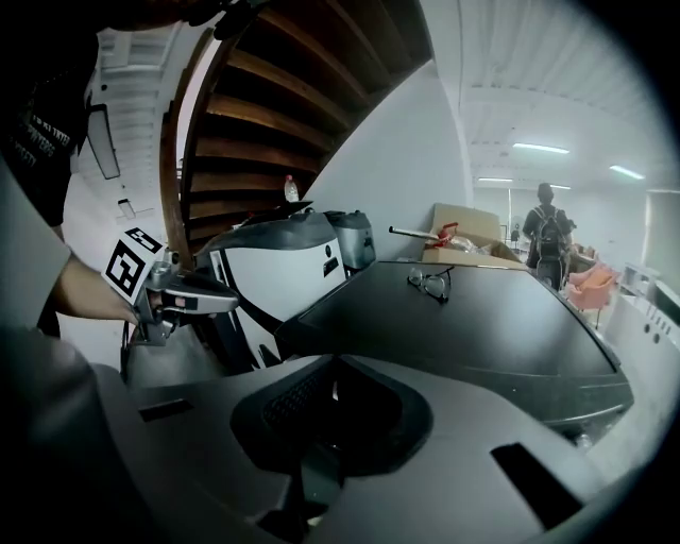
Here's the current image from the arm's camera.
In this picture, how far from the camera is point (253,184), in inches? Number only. 46.7
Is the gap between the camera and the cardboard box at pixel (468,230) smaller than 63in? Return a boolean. True
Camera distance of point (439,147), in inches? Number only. 39.4
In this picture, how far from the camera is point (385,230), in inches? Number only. 58.7
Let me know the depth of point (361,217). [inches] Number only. 47.2
